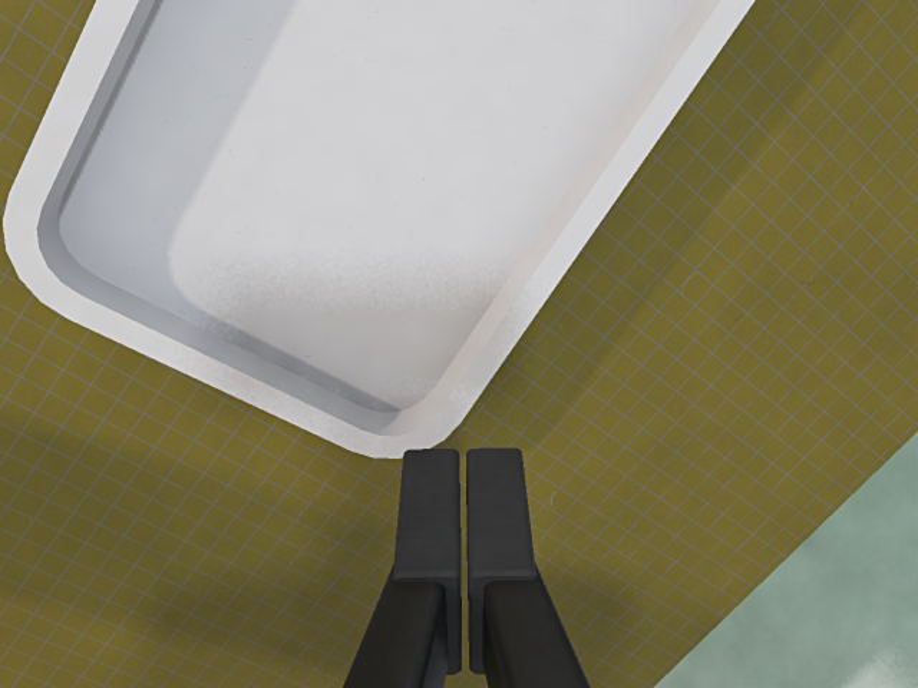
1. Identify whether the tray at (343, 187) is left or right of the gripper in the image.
left
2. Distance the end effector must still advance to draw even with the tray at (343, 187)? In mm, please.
116 mm
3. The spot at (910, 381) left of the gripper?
no
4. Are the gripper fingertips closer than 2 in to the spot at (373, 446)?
no
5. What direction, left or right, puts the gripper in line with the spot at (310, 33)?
left
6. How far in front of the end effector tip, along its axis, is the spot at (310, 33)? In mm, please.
122 mm
